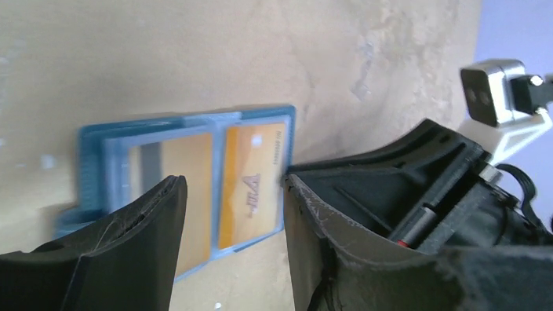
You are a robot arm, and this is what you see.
Give the horizontal offset in the image from the fingertips to the orange-yellow credit card near [254, 165]. [centimeters]
Answer: Right: 1.0 centimetres.
How far forward must the end effector still travel before its fingertips draw even with the orange-yellow credit card near [254, 165]? [centimeters]
Answer: 5.6 centimetres.
